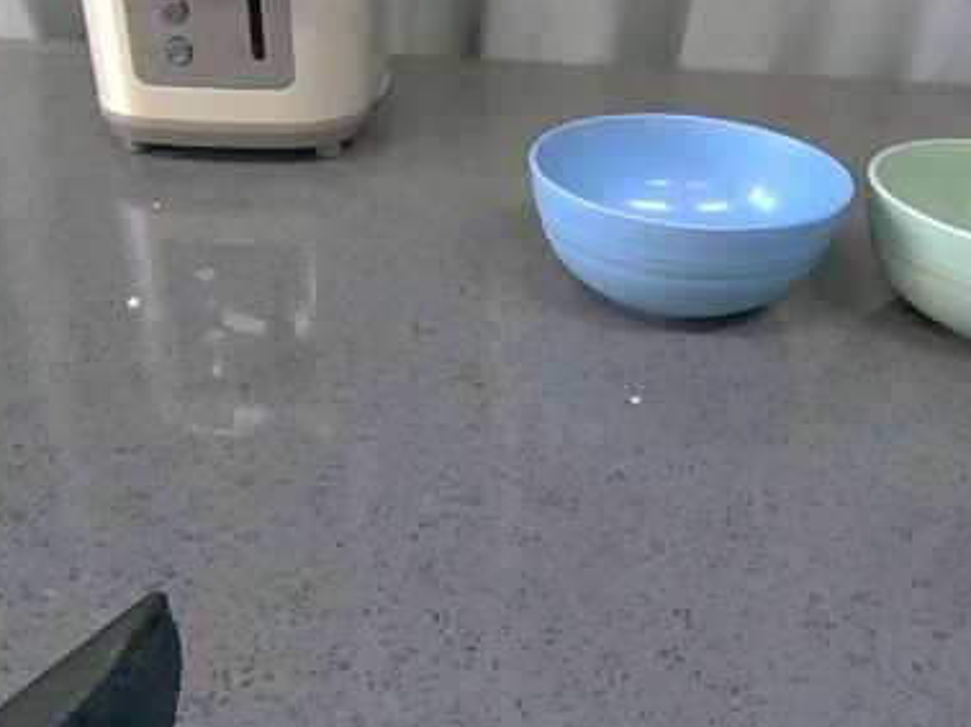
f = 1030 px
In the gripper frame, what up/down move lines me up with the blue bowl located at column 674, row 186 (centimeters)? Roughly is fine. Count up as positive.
-8
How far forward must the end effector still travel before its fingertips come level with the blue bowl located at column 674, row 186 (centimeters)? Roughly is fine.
40
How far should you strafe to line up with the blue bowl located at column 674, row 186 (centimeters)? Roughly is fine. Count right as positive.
7
